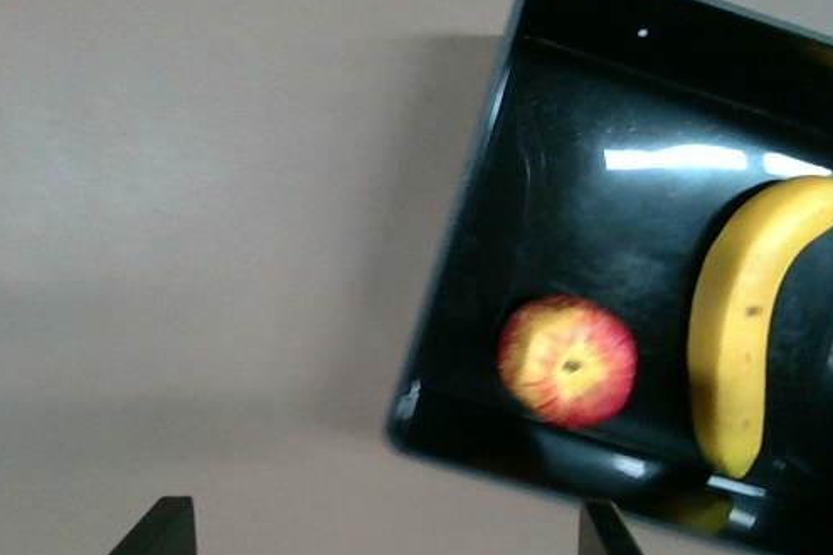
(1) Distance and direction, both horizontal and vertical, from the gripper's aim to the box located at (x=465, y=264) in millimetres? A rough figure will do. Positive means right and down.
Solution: (33, -55)
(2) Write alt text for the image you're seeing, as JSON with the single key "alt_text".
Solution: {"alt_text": "An apple and a banana in a glossy black tray on a pale surface, seen from above by a robot gripper."}
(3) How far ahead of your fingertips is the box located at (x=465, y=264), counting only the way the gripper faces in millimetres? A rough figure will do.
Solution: 242
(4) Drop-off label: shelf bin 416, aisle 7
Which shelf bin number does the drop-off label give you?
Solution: The label gives shelf bin 416.
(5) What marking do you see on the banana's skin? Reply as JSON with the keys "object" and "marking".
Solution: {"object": "banana", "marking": "a few small brown spots"}
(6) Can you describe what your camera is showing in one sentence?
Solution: A shiny black tray holding a red and yellow apple and a yellow banana sits on a plain pale surface, with the dark tips of my gripper at the bottom edge.
